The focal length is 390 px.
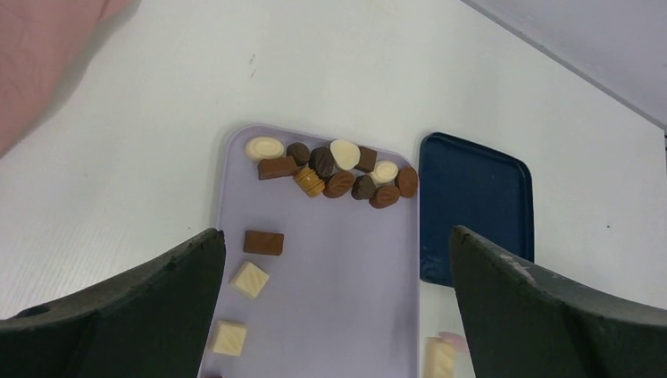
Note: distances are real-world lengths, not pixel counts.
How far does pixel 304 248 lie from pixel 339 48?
9.33 inches

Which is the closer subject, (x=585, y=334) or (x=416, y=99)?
(x=585, y=334)

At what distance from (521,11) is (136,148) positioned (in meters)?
0.584

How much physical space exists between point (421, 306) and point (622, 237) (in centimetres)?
41.6

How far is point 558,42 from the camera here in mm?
632

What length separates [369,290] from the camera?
0.405 meters

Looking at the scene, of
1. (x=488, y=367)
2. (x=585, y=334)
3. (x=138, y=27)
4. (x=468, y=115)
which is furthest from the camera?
(x=468, y=115)

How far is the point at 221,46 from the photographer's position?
1.288ft

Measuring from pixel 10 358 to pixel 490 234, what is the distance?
503mm

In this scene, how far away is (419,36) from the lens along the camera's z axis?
1.675ft

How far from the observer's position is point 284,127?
40.3cm

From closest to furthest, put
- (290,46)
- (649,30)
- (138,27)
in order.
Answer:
(138,27), (290,46), (649,30)

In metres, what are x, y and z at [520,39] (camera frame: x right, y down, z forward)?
(0.297, -0.237, 0.602)

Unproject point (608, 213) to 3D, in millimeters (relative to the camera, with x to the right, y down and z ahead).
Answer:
(442, 39, 606)

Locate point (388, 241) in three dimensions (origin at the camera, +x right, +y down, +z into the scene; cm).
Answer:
(6.1, 5.8, 42.6)

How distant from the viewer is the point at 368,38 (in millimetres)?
474

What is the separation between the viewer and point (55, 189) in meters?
0.310

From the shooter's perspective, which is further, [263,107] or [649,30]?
[649,30]

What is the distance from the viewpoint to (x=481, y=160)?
0.510 metres

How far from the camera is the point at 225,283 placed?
0.347 metres

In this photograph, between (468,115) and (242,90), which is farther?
(468,115)

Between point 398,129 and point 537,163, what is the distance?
242 millimetres

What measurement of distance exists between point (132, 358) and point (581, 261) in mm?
629
